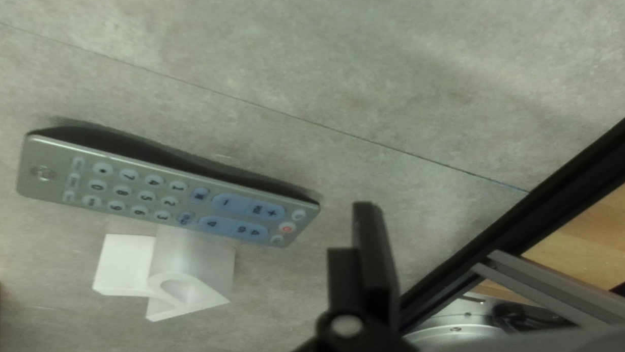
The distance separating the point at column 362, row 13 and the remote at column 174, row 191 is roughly 13 centimeters.
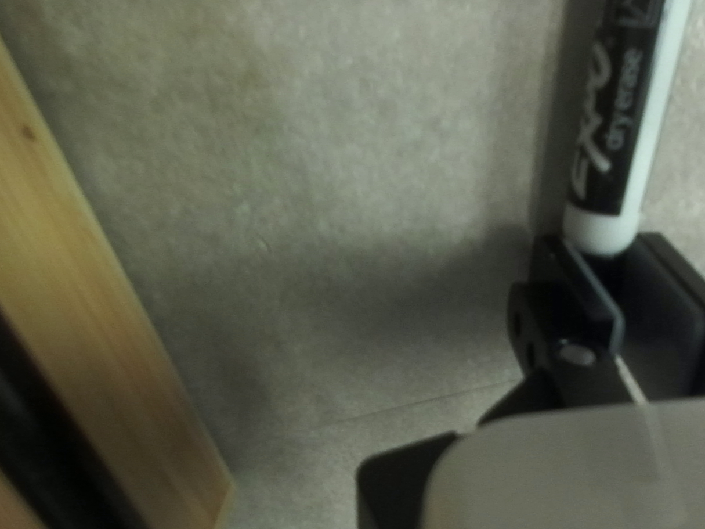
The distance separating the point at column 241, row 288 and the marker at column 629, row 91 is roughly 11 centimeters.
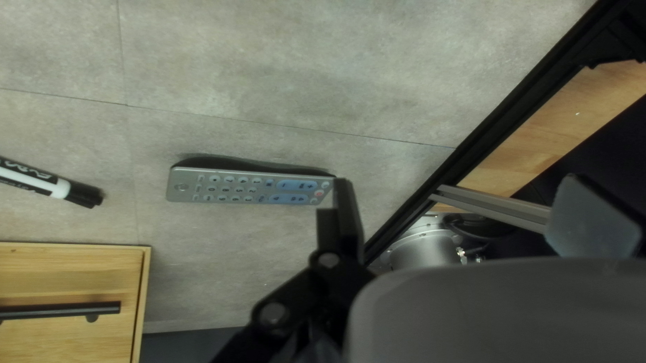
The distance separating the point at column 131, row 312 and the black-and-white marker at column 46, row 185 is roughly 17 centimeters.
